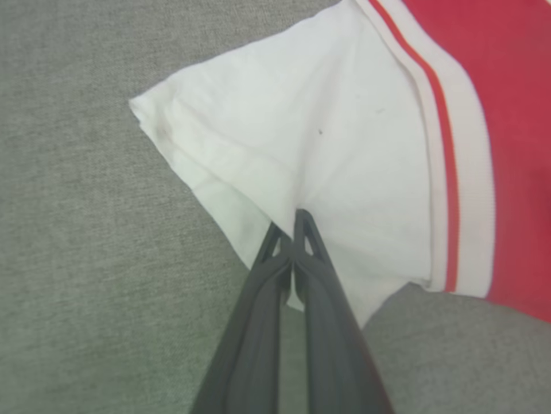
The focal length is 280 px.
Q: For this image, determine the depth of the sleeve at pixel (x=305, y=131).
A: 4.7 inches
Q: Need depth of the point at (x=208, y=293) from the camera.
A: 4.4 inches
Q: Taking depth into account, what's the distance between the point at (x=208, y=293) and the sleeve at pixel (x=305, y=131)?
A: 3.0 inches
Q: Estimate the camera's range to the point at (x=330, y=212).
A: 4.5 inches
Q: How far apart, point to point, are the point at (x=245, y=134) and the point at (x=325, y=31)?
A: 2.6 inches
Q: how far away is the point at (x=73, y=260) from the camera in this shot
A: 4.5 inches
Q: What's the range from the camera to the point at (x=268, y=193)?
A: 4.4 inches
